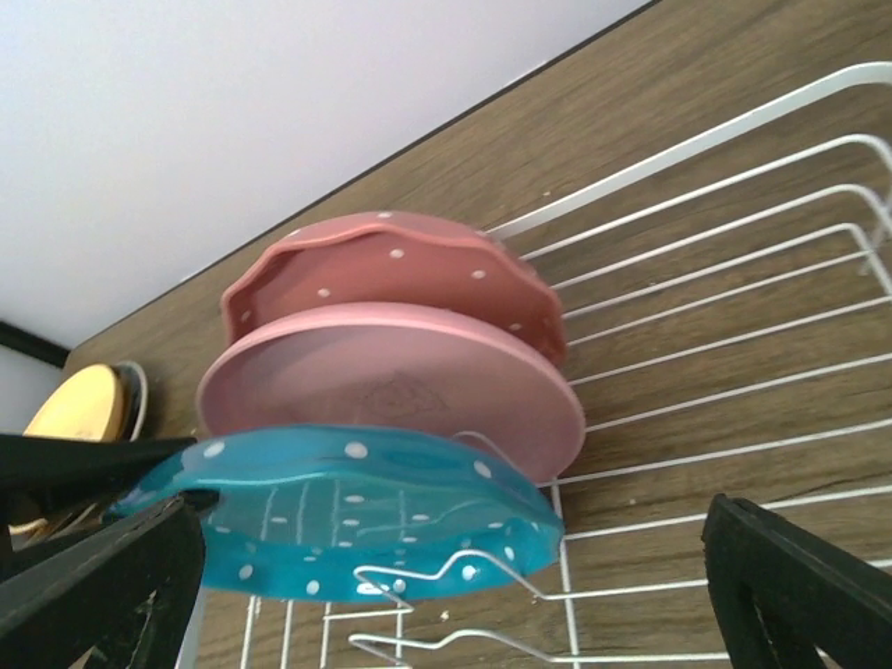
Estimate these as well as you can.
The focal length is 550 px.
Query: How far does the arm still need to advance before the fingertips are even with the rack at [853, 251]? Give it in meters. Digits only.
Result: 0.23
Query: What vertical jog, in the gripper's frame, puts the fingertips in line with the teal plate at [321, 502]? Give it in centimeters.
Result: 9 down
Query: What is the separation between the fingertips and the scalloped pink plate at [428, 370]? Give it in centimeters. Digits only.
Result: 17
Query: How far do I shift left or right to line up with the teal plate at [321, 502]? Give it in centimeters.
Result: 5 left
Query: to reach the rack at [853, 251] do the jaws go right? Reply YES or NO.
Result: YES
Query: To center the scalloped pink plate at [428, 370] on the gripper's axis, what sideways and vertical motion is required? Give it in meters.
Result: 0.01 left, 0.05 down
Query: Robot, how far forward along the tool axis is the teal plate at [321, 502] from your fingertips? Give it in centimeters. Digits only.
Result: 10
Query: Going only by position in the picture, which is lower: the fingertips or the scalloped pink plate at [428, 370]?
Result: the fingertips
